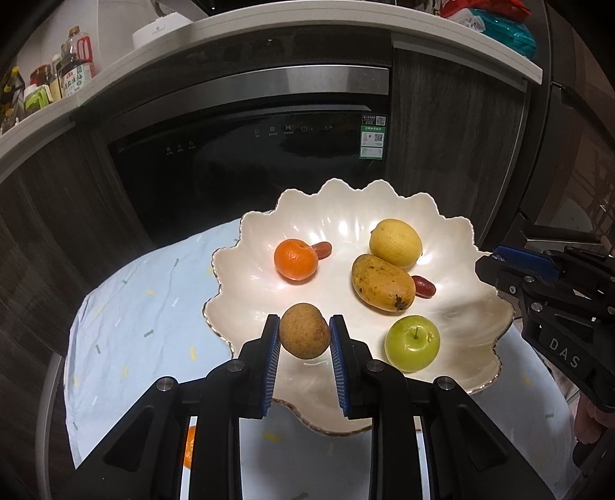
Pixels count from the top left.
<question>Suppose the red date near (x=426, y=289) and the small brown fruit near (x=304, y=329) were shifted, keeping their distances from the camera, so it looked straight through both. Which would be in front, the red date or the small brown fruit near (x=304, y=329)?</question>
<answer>the small brown fruit</answer>
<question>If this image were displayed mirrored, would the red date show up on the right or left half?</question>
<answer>left</answer>
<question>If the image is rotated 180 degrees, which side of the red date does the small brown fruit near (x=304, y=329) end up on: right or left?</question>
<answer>right</answer>
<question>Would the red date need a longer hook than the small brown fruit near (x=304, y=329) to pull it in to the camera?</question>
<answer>yes</answer>
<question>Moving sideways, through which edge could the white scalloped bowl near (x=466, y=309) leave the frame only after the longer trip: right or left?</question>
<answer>left</answer>
